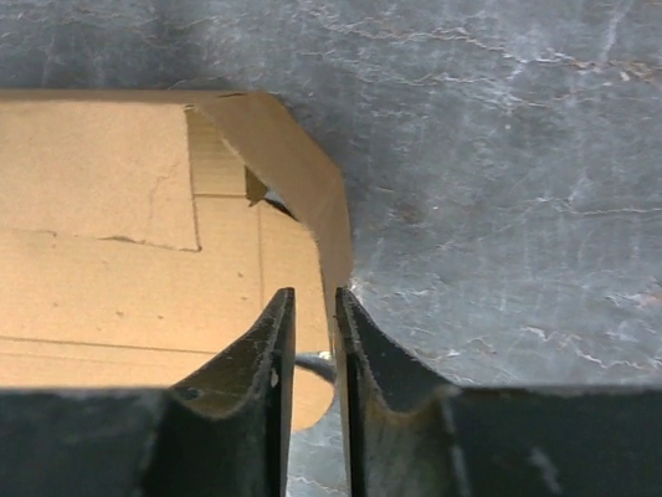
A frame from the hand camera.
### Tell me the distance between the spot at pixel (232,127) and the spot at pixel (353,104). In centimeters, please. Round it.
9

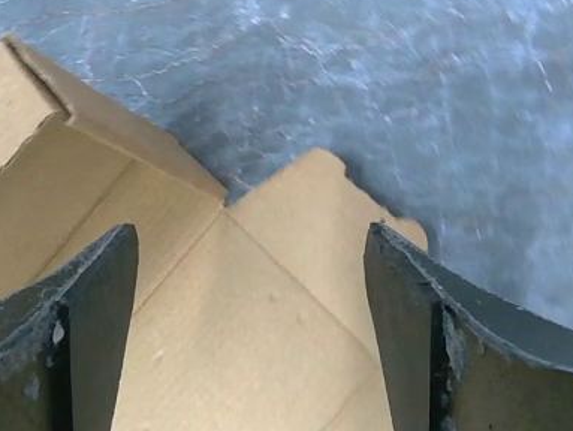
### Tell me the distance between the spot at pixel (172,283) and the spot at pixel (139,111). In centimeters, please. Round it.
8

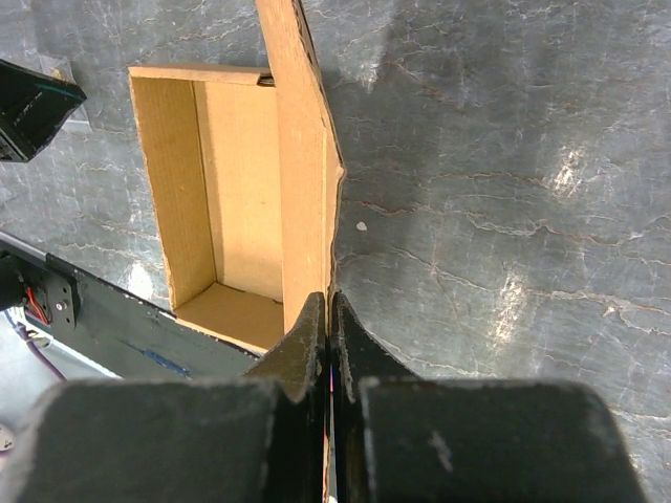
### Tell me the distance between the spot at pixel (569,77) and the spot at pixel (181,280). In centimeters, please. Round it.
28

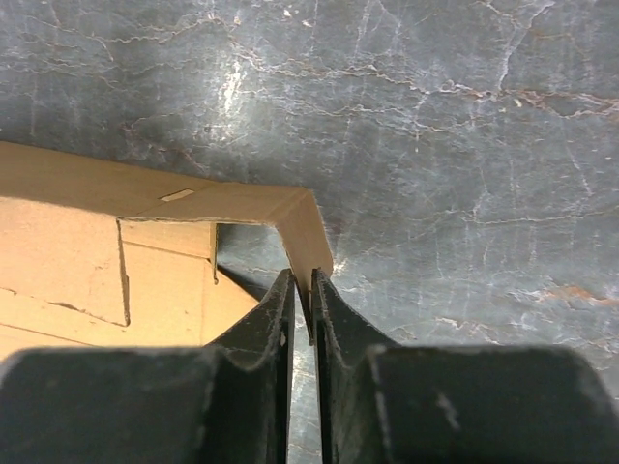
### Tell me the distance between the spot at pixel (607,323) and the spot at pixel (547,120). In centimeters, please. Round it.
12

